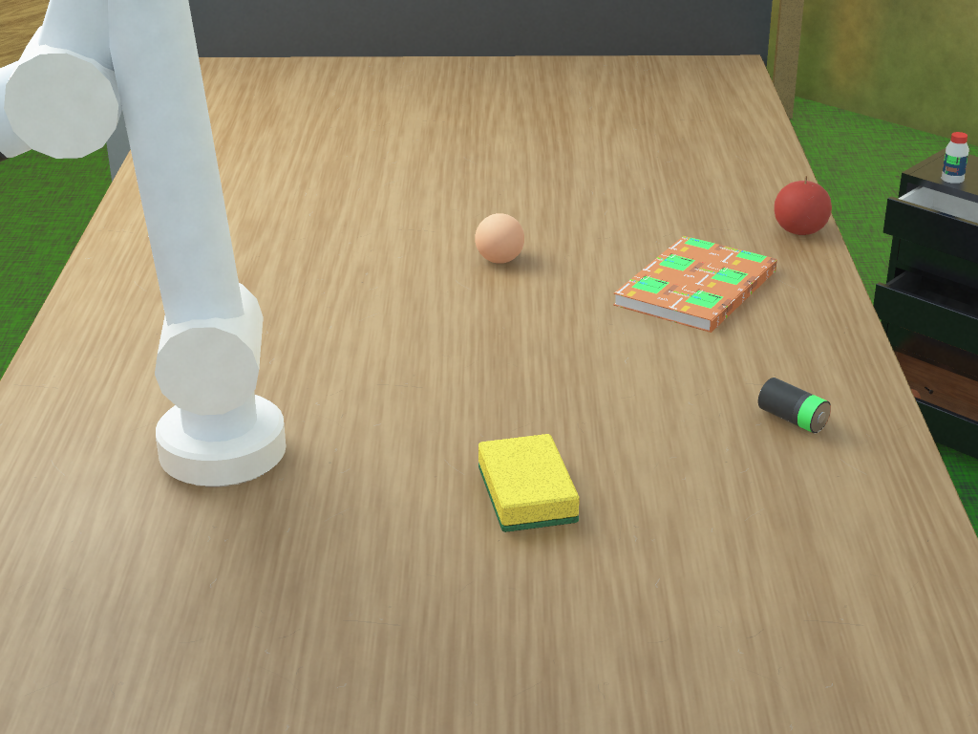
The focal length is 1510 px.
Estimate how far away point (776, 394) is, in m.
1.43
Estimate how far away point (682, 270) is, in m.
1.69
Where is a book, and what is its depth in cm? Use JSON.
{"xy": [695, 283], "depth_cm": 165.9}
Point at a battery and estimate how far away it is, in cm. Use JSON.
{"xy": [794, 405], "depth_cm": 141.8}
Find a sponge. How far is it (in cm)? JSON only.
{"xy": [527, 483], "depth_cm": 130.8}
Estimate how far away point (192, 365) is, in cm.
129.7
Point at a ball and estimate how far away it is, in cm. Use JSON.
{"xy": [499, 238], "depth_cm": 170.2}
